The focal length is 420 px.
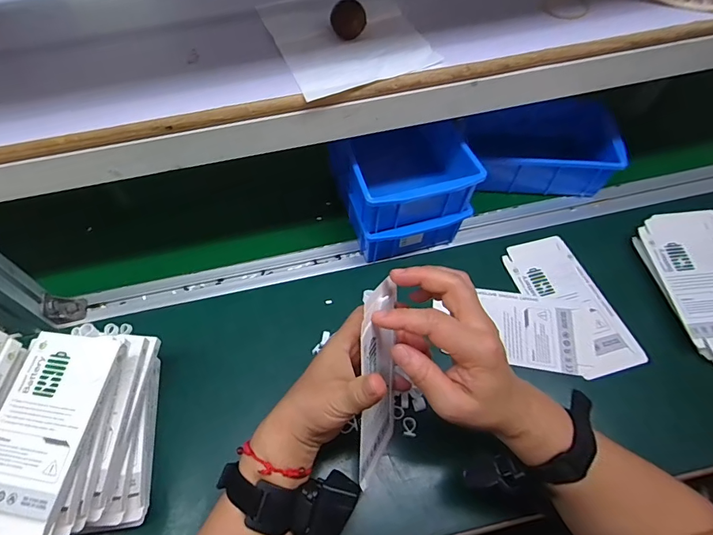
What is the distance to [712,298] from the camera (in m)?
0.502

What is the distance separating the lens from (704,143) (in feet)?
2.774

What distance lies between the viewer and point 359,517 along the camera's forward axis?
39.0 cm

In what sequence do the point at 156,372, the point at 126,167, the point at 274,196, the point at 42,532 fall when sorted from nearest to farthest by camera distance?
the point at 42,532, the point at 126,167, the point at 156,372, the point at 274,196

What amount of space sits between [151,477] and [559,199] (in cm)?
60.0

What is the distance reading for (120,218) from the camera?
2.648ft

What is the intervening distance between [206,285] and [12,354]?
0.225 metres

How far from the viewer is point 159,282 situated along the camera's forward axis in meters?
0.523

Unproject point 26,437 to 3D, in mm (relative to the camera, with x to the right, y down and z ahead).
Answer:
(-252, 130, 295)

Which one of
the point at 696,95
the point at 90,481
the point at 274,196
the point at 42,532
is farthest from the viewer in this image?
the point at 696,95

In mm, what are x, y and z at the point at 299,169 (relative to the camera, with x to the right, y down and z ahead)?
(-91, -153, 647)

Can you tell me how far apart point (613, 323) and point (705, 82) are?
51.2 centimetres

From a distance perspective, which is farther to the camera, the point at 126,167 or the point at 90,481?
the point at 126,167

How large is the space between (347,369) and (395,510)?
0.547 ft

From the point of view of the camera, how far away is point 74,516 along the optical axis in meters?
0.292

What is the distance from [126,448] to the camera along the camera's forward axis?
352mm

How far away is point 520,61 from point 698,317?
0.336 m

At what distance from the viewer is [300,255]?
555 millimetres

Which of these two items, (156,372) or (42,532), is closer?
(42,532)

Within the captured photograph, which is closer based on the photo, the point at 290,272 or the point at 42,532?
the point at 42,532

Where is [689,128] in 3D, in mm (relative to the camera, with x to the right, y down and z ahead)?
(600, -254, 838)

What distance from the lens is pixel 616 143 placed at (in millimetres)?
568

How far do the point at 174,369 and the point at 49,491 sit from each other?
0.182 meters
